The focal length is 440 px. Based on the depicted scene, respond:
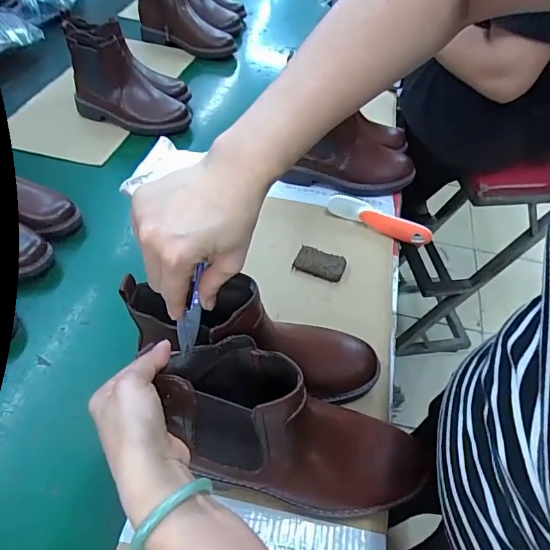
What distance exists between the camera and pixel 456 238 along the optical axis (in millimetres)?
1718

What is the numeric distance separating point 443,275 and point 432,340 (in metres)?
0.342

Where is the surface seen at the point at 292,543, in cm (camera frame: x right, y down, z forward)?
(1.7, 25.4, 41.8)

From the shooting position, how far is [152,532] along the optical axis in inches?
10.36

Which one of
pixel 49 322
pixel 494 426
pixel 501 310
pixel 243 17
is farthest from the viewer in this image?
pixel 501 310

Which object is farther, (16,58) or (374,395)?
(16,58)

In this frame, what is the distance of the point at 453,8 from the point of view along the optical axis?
11.51 inches

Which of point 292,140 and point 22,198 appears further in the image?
point 22,198

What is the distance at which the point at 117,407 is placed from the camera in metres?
0.302

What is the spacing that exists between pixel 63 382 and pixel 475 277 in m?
1.005

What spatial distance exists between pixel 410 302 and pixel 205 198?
54.74 inches

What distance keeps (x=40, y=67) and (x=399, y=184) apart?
0.851m

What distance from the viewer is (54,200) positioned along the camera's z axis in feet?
2.288

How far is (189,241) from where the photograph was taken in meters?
0.287

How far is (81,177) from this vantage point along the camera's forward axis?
2.529ft

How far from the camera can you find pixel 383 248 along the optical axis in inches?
26.42

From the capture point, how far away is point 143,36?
112.7cm

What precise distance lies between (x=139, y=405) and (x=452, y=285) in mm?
1041

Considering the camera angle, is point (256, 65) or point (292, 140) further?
point (256, 65)

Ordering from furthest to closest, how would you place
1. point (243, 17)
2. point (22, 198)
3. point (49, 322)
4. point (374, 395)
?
point (243, 17)
point (22, 198)
point (49, 322)
point (374, 395)

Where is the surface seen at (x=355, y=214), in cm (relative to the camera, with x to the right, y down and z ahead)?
(12.8, -9.5, 69.7)

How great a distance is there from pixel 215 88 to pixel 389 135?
0.432 metres

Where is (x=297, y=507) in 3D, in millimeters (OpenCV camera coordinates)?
(21, 223, 423)
